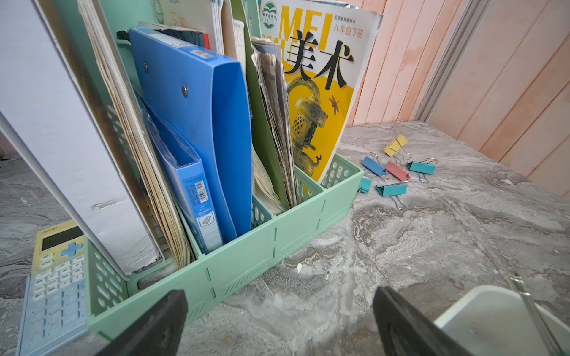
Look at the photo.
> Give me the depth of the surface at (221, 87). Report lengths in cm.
14.1
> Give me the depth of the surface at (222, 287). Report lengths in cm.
21.6
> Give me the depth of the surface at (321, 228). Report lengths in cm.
30.1
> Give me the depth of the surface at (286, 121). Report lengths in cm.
20.1
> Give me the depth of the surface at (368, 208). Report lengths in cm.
36.0
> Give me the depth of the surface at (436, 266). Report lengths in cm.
28.8
